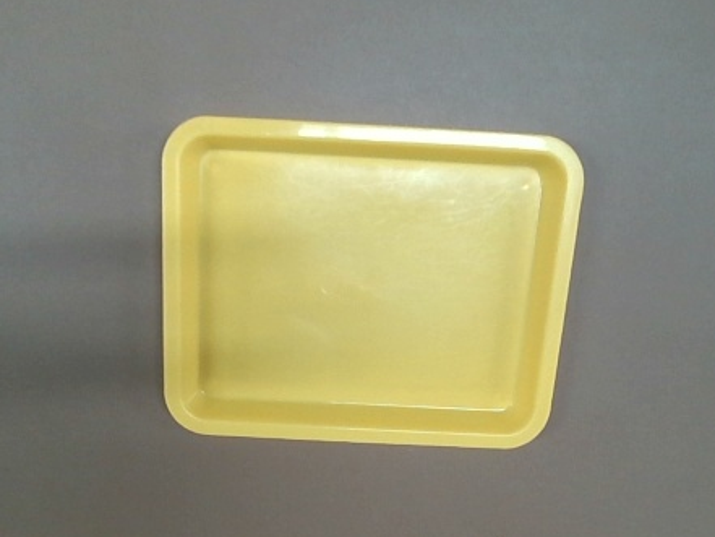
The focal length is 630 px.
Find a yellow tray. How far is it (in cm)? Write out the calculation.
Location: (365, 286)
Opposite edges: (164, 273), (566, 293)
Size in the image = √((566 − 164)² + (293 − 273)²) = 402 px
Actual size ≈ 33.0 cm
Distance = focal length × actual size / size in the image = 630 × 33.0 / 402 = 51.7 cm
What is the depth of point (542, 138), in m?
0.491
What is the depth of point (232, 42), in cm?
49.3
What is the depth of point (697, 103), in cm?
50.3
